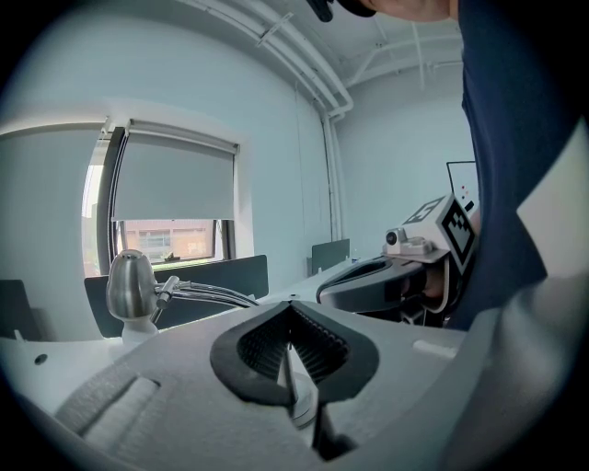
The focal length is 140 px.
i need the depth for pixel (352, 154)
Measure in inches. 64.1 in
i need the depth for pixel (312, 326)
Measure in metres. 0.078 m
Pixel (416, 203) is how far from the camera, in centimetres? 125.1 cm
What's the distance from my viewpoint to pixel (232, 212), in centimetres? 91.0 cm
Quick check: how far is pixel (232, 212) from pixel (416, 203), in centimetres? 185.8 cm
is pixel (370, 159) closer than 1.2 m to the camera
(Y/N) N
